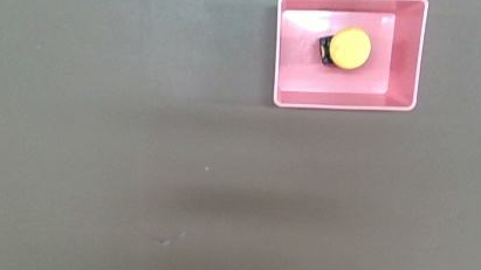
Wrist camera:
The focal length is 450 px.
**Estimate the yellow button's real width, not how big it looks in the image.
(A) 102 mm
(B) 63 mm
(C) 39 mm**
C

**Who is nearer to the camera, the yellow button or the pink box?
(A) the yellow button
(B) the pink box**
A

